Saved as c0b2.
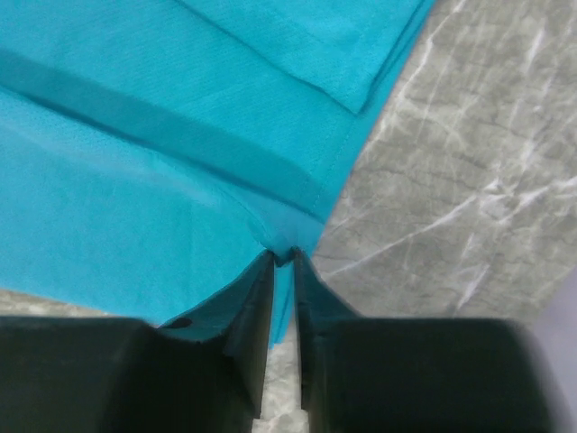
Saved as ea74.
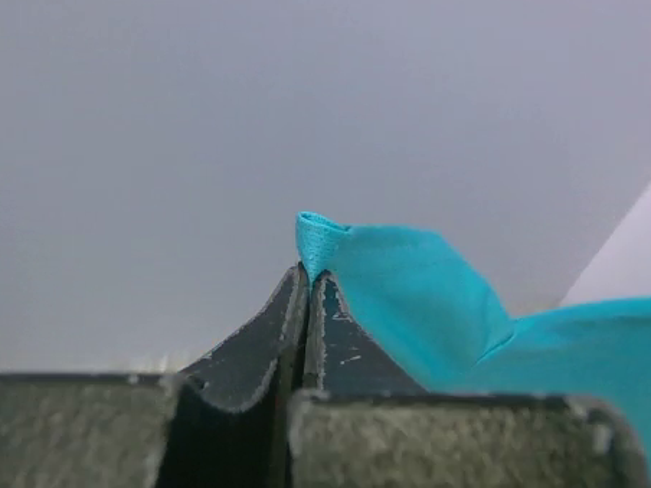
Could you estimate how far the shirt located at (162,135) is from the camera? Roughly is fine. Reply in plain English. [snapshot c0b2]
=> The distance between the lens and the shirt located at (162,135) is 16 cm.
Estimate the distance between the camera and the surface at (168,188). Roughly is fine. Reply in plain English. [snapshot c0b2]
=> Seen from the camera, the surface at (168,188) lies at a depth of 17 cm.
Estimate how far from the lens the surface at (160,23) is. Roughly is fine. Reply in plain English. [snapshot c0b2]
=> Seen from the camera, the surface at (160,23) lies at a depth of 15 cm.
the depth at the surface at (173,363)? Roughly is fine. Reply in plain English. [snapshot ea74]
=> Looking through the camera, the surface at (173,363) is about 70 cm away.
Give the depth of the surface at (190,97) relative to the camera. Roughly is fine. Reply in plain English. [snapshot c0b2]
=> The surface at (190,97) appears at a camera distance of 16 cm.
